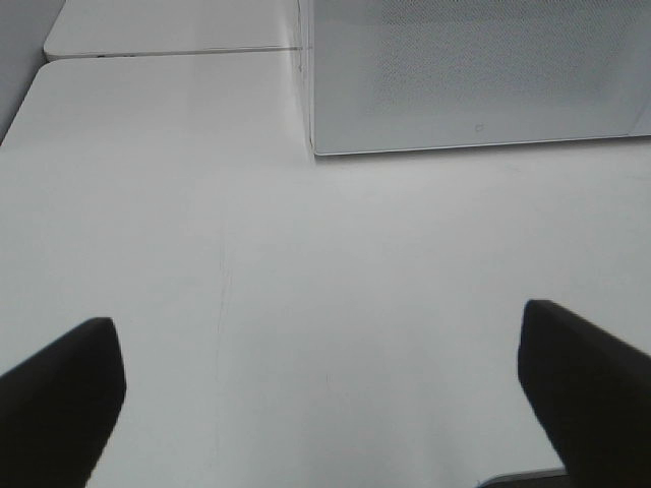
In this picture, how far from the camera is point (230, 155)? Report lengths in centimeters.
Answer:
53.6
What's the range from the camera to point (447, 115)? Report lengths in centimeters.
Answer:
48.9
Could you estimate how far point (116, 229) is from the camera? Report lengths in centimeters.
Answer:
47.0
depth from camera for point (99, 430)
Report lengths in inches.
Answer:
4.3
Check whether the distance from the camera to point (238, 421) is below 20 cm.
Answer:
no
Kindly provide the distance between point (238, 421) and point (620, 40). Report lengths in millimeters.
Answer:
446
